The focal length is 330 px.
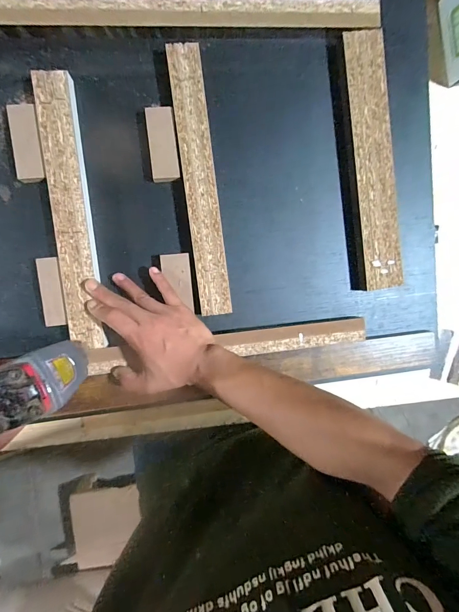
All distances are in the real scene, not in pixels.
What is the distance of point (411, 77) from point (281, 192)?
9.08 inches

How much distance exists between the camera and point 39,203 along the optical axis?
39.1 cm

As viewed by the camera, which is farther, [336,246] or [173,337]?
[336,246]

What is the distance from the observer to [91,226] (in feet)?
1.299

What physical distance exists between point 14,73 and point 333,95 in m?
0.374

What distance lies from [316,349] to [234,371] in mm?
136

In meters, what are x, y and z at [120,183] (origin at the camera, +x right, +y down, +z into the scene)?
(-0.130, -0.147, 0.391)

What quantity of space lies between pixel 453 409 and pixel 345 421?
153.6 cm

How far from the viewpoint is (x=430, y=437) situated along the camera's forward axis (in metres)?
1.468

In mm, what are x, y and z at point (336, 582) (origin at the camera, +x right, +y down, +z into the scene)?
(59, 153, 180)

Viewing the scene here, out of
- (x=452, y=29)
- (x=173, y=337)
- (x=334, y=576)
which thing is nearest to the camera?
(x=334, y=576)

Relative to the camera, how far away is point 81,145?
1.271ft

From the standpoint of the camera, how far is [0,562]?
1246 millimetres

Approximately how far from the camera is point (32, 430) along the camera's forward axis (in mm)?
426

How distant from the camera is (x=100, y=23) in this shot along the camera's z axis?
1.191 feet

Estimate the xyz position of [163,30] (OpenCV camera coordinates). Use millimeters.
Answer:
(-75, -315, 372)

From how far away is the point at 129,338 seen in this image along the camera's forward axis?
0.356 meters

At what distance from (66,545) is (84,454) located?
378 millimetres

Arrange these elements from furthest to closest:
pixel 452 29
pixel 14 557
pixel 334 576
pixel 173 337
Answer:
pixel 14 557 > pixel 452 29 > pixel 173 337 > pixel 334 576

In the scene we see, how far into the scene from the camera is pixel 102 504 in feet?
3.999

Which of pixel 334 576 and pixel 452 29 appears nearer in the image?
pixel 334 576

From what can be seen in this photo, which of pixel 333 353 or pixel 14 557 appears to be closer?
pixel 333 353

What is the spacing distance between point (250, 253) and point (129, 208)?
16.0 cm
